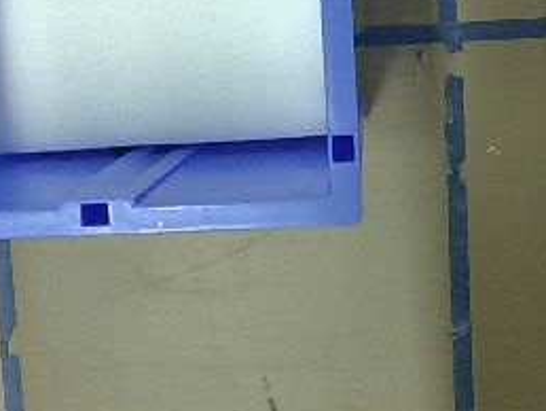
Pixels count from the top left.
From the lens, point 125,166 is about 451 mm away.
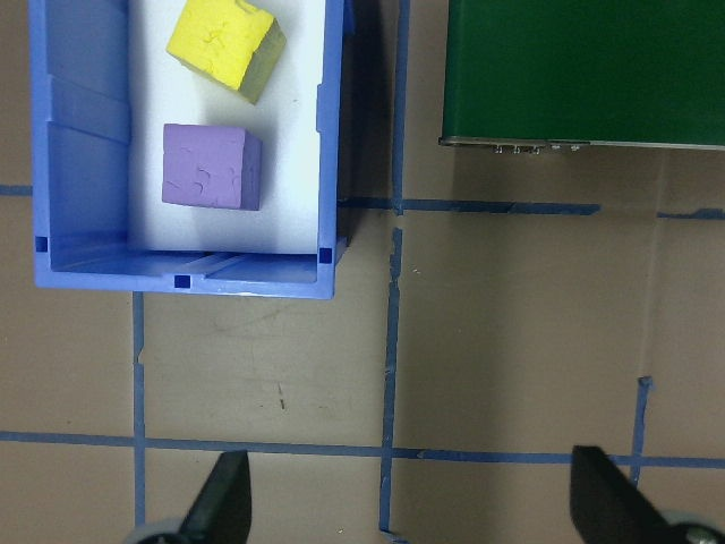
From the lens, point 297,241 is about 450 mm away.
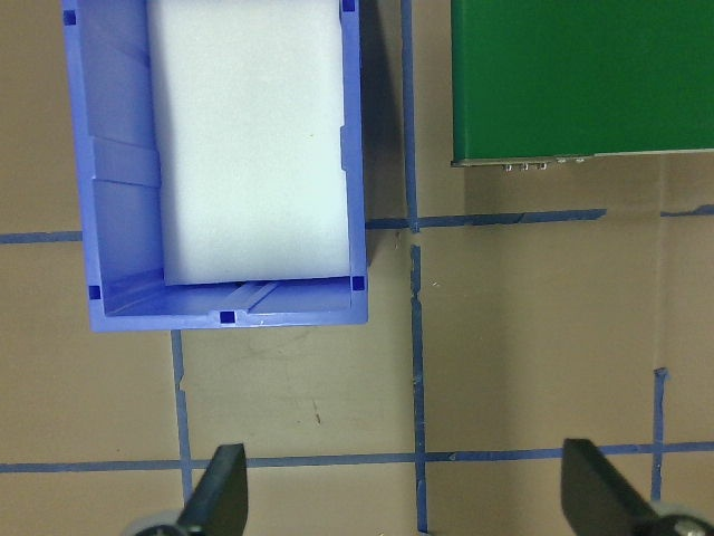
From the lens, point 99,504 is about 543 mm away.
